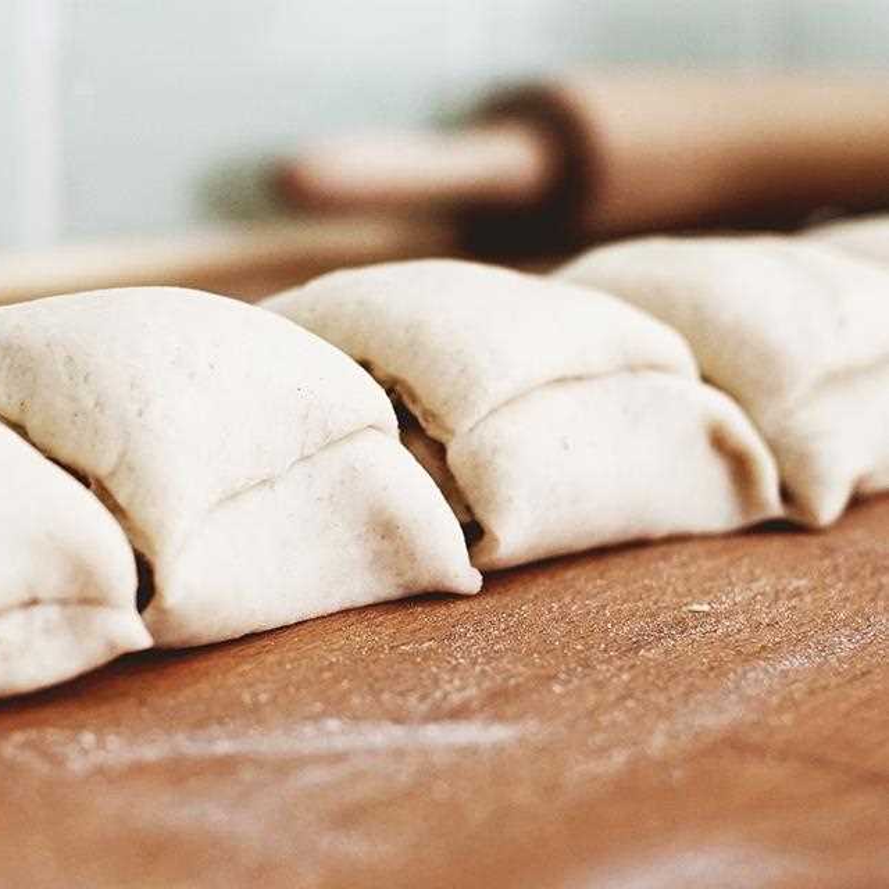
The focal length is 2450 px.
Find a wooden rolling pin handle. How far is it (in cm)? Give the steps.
Location: (424, 168)
Opposite edges: (279, 179), (557, 160)
Span in the image = sqrt((557 - 279)^2 + (179 - 160)^2) = 279 px
Real span: about 8.3 cm
Depth = focal length * real span / span in the image = 2450 * 8.3 / 279 = 72.9 cm
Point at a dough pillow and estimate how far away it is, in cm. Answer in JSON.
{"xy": [217, 453], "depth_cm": 33.3}
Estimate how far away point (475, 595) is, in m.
0.36
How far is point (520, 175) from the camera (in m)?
0.74
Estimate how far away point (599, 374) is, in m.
0.39
